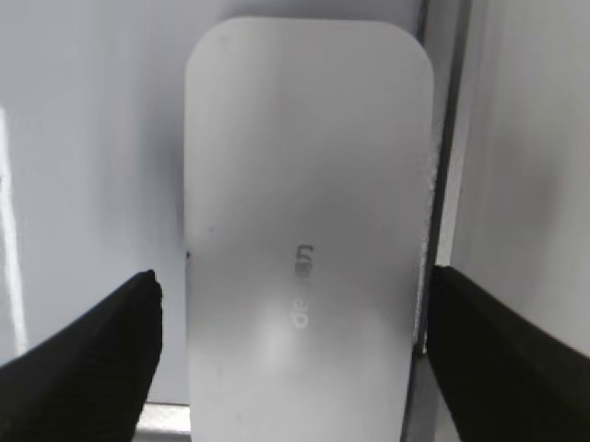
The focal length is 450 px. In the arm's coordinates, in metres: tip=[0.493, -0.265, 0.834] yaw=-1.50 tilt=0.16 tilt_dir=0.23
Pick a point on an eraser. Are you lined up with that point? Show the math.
Eraser: at (308, 238)
Where the gripper would land: (292, 298)
Offset right in the image ≈ 0.004 m
Offset up in the image ≈ 0.016 m
Image right, in the arm's axes = (cos(yaw), sin(yaw)) = (cos(-1.50), sin(-1.50)) = (0.071, -0.997)
Image up, in the arm's axes = (-sin(yaw), cos(yaw)) = (0.997, 0.071)
Move = offset right · image right + offset up · image up = 0.004 · (0.071, -0.997) + 0.016 · (0.997, 0.071) = (0.016, -0.003) m
Target = tip + move = (0.493, -0.265) + (0.016, -0.003) = (0.509, -0.268) m
Distance to move = √(0.016² + (-0.003)²) = 0.016 m
Lined up (within 0.02 m)? 0.016 < 0.02, so yes
